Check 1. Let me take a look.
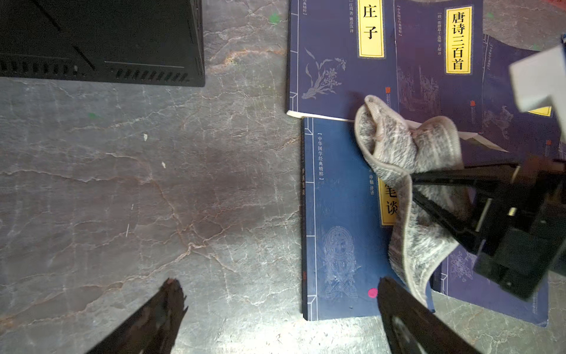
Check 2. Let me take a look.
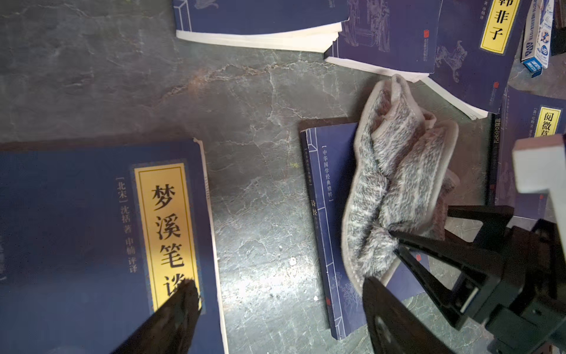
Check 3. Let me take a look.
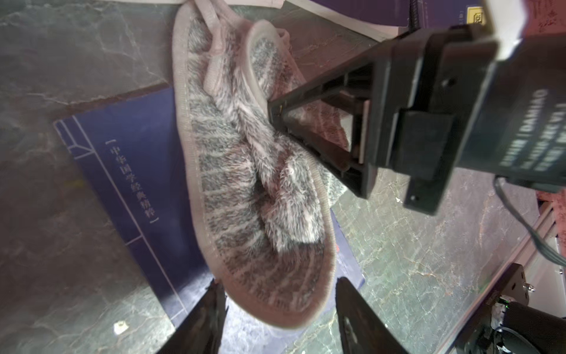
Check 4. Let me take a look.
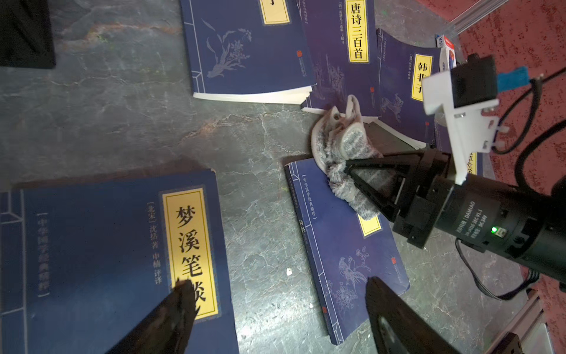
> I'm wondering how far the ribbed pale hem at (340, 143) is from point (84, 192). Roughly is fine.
23 centimetres
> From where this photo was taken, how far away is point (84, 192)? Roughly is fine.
14 centimetres
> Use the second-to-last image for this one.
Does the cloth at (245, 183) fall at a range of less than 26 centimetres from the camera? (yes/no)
yes
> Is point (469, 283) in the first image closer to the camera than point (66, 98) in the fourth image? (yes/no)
no
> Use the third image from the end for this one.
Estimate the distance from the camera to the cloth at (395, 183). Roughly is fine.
20 centimetres
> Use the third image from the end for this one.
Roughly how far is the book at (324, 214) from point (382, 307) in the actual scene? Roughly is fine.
11 centimetres
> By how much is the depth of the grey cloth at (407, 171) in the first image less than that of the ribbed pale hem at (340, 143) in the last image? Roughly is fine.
3 centimetres
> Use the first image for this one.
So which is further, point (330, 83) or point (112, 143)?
point (330, 83)
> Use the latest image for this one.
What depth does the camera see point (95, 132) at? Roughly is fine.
16 centimetres
